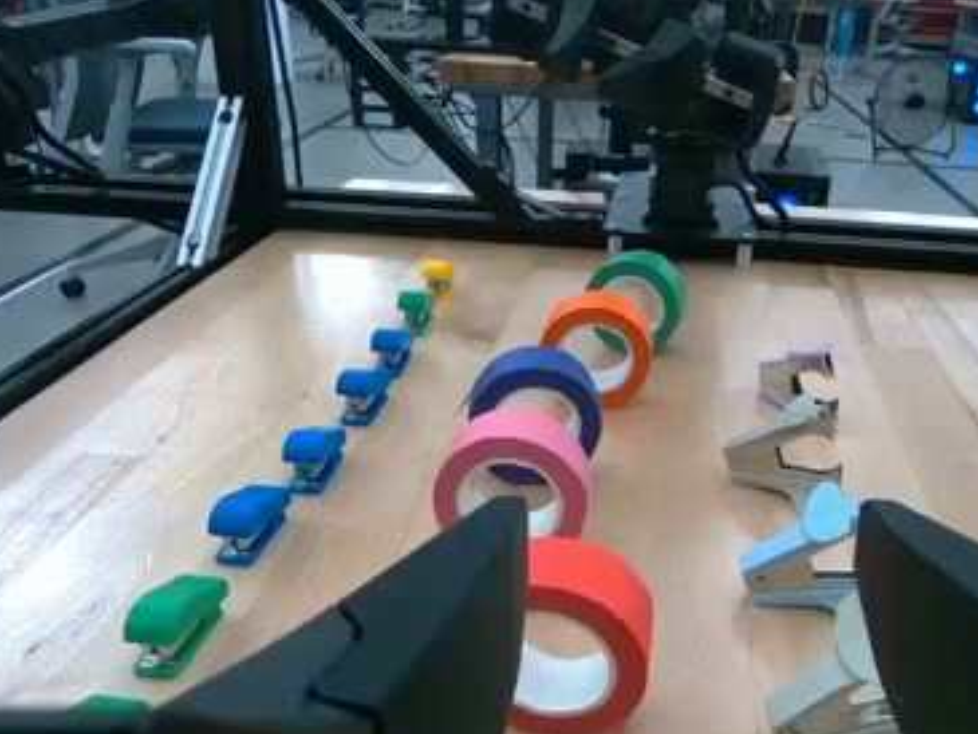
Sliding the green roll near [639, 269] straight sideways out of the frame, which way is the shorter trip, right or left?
right
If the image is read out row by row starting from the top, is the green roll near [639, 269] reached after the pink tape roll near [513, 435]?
no
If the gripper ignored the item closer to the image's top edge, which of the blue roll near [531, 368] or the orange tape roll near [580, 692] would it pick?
the orange tape roll
